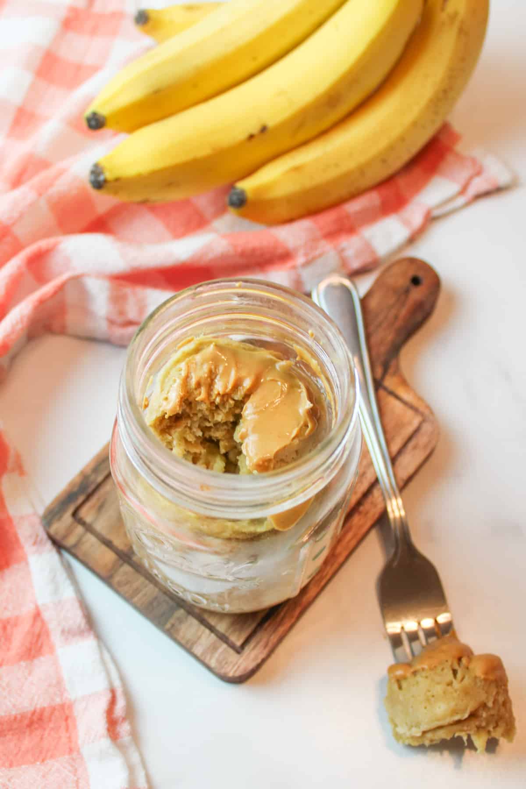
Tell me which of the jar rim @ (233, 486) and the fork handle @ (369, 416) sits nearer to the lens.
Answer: the jar rim
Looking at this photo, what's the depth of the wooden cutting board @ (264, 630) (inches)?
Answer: approx. 16.1 in
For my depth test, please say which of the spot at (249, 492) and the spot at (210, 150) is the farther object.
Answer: the spot at (210, 150)
